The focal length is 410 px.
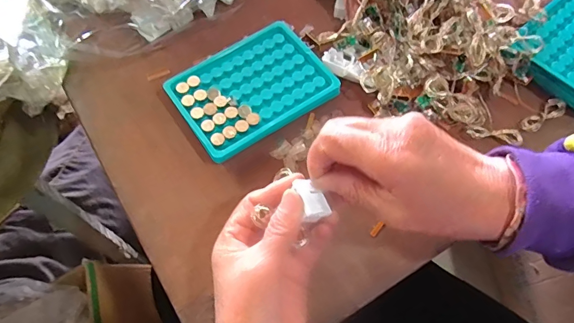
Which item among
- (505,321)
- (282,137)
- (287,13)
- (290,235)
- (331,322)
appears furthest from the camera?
(505,321)

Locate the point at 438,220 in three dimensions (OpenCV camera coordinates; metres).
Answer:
(0.087, 0.034, 0.236)

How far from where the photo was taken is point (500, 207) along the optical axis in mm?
235

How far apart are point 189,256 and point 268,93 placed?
15.7 centimetres

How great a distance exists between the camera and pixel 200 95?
36.3cm

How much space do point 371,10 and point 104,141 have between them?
27.5 centimetres

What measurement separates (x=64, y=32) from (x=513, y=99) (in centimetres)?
43.4

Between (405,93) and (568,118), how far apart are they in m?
0.147

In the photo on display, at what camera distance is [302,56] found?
0.389 meters

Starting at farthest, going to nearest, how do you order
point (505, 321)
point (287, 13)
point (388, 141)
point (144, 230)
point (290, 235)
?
point (505, 321)
point (287, 13)
point (144, 230)
point (290, 235)
point (388, 141)

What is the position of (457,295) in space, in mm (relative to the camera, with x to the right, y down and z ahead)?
(224, 177, 539)

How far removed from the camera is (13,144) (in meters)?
0.441

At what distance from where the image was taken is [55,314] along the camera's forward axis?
445 millimetres

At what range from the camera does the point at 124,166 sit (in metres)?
0.351

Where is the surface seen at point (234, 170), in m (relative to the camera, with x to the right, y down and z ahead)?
(-0.045, 0.008, 0.353)

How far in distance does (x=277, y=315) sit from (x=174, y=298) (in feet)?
0.318

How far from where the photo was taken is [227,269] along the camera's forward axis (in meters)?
0.261

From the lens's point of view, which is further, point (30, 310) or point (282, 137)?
point (30, 310)

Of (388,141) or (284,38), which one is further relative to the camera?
(284,38)

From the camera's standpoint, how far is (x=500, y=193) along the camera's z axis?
237 mm

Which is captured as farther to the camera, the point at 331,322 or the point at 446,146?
the point at 331,322

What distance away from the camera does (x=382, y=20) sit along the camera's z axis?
39.7 centimetres

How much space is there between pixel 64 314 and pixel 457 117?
459 millimetres
